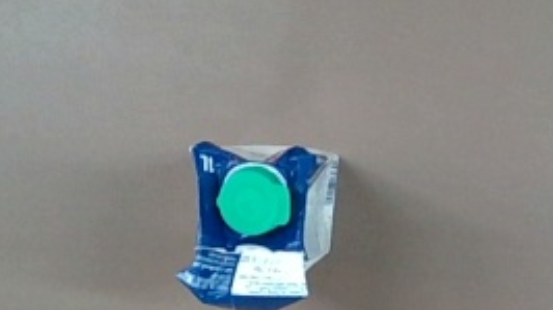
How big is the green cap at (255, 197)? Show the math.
Actual size ~ 3.5 cm
Opposite edges: (219, 210), (288, 187)
Apparent size = sqrt((288 - 219)**2 + (210 - 187)**2) = 73 px
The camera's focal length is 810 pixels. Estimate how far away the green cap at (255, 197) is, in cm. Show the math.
Depth = focal length * actual size / apparent size = 810 * 3.5 / 73 = 38.8 cm
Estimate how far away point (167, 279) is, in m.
0.579
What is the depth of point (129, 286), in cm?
58.0
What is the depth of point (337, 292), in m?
0.578
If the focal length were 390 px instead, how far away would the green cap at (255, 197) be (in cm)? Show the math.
Depth = focal length * actual size / apparent size = 390 * 3.5 / 73 = 18.7 cm
